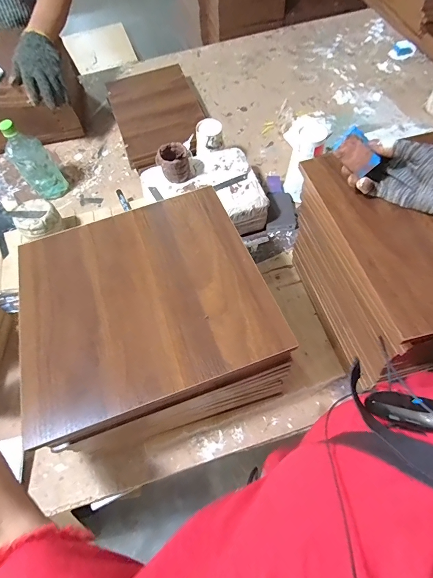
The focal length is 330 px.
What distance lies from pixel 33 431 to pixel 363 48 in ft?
4.756

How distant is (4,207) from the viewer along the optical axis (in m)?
0.911

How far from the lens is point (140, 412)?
375mm

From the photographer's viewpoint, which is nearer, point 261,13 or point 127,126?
point 127,126

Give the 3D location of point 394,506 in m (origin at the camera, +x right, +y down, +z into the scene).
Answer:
(0.103, 0.125, 0.189)

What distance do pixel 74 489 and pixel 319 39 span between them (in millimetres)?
1503

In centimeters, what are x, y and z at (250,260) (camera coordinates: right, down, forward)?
(4.8, -4.0, 46.7)

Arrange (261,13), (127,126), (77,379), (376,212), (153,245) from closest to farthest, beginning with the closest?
(77,379) < (376,212) < (153,245) < (127,126) < (261,13)

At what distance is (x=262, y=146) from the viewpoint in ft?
3.087

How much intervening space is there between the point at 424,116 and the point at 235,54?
64.5cm

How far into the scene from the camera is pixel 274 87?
106.8 cm

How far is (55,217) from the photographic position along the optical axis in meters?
0.733

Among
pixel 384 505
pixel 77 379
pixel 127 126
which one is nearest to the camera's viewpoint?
pixel 384 505

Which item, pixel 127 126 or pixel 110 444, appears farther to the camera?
pixel 127 126

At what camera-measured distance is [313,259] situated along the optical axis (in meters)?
0.618

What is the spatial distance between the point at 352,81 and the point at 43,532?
51.74 inches

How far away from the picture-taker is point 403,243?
41.7cm

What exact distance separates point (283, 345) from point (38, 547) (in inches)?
11.29

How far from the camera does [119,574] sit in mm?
231

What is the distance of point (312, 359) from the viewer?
61.9 cm

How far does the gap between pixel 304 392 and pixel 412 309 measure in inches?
11.23

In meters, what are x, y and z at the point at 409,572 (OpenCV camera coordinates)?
(0.091, 0.133, 0.154)

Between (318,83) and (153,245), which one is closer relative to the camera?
(153,245)
